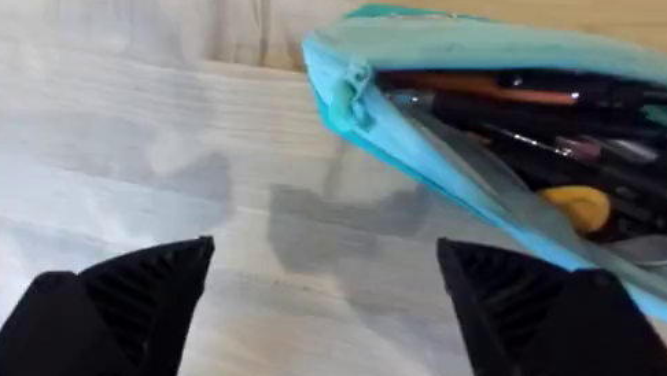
Which is nearest the camera out of the light-blue bag near (x=478, y=170) and the spot at (x=394, y=276)? Answer: The light-blue bag near (x=478, y=170).
Camera-wise, the spot at (x=364, y=67) or the spot at (x=136, y=66), which is closer? Answer: The spot at (x=364, y=67).
Pick the farther one: the spot at (x=603, y=7) or the spot at (x=203, y=69). Answer: The spot at (x=203, y=69).
Find the distance between the spot at (x=417, y=303) and the camera. [millimeters] Answer: 317mm.
What's the z-distance of the spot at (x=232, y=284) from the camera? [millimeters] Answer: 345mm.
